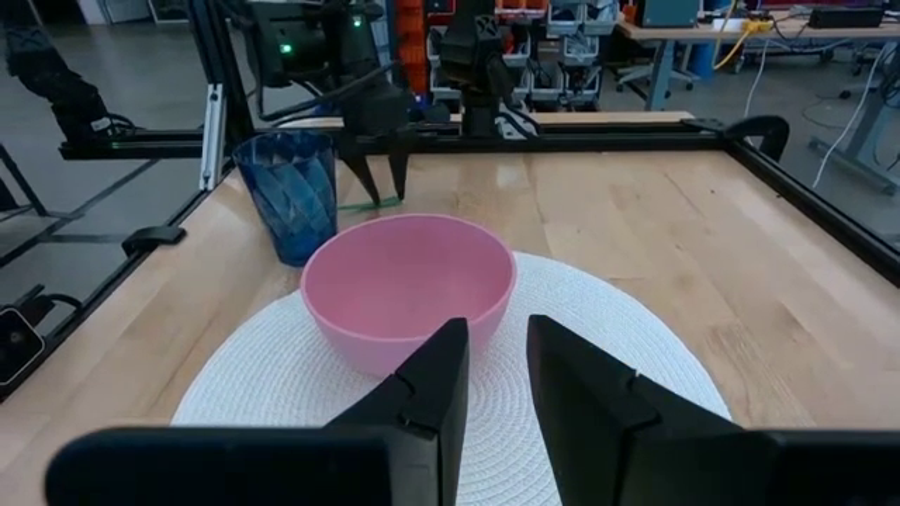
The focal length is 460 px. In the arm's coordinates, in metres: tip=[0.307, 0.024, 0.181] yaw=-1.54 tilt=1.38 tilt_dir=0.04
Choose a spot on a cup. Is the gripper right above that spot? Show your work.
Cup: pixel (298, 194)
Where the gripper would land: below the picture
Error right in the picture: about -0.155 m
Error up in the picture: about 0.303 m
Picture right, in the arm's axes = (cos(yaw), sin(yaw)) = (cos(-1.54), sin(-1.54)) = (0.031, -1.000)
Picture up, in the arm's axes = (-sin(yaw), cos(yaw)) = (1.000, 0.031)
Move = error right * picture right + error up * picture up = -0.155 * (0.031, -1.000) + 0.303 * (1.000, 0.031) = (0.298, 0.164) m
New position = tip + move = (0.307, 0.024) + (0.298, 0.164) = (0.605, 0.188) m
Distance to move = sqrt(0.298^2 + 0.164^2) = 0.340 m
Lined up (within 0.02 m)? 0.340 >= 0.02, so no
